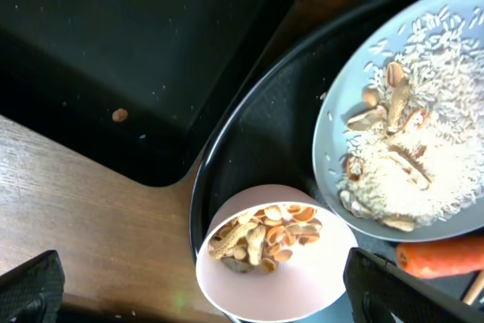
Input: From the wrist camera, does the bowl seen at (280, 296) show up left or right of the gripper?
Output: right
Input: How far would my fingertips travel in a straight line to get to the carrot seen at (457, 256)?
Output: 0.259 m
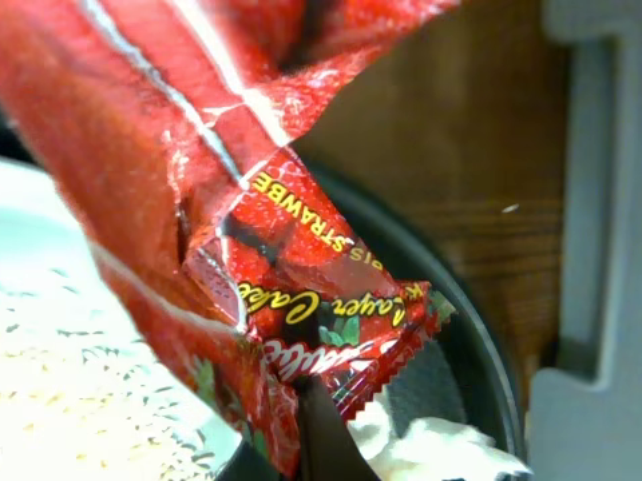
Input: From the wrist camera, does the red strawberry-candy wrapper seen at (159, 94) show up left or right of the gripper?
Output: left
